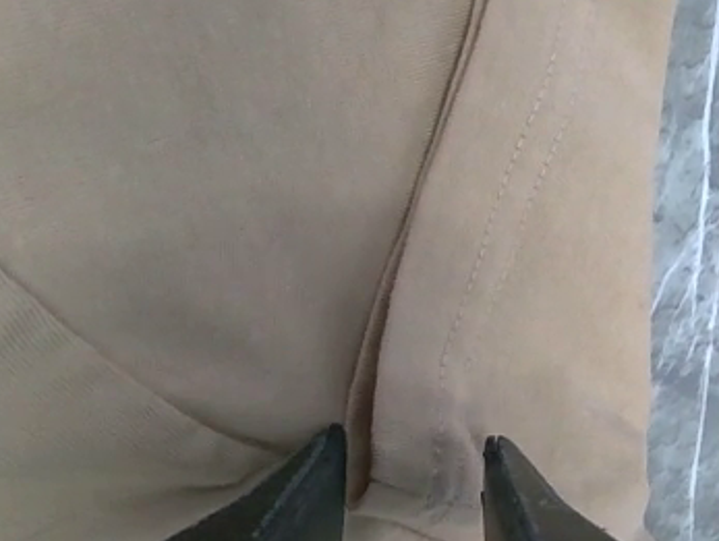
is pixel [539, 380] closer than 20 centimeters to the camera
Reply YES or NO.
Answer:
YES.
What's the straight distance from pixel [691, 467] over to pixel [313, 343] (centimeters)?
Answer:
12.1 centimeters.
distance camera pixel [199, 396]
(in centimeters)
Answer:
14.0 centimeters.
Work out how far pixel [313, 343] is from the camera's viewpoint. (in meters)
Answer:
0.146 meters.
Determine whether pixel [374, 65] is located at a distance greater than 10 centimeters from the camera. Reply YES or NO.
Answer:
YES.
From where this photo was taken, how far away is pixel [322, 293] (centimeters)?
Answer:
14.5 centimeters.
